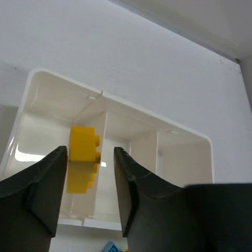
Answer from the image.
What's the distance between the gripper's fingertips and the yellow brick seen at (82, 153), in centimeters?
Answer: 1.4 cm
